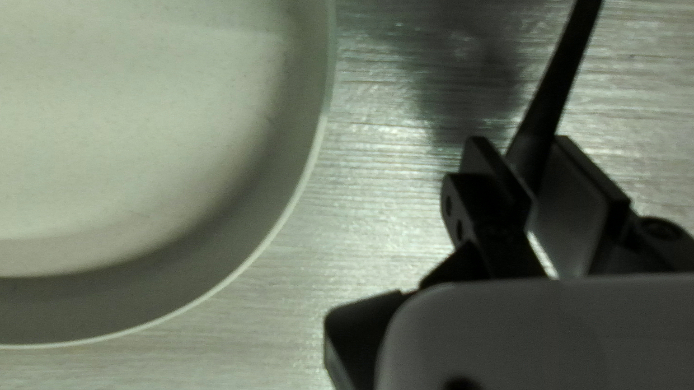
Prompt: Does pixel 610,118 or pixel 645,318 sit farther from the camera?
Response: pixel 610,118

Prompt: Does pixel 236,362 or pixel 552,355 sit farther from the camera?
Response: pixel 236,362

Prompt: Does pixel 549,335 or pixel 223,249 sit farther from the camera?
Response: pixel 223,249

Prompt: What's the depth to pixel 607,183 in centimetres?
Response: about 13.4 cm

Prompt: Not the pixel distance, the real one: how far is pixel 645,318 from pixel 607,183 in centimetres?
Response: about 6.2 cm

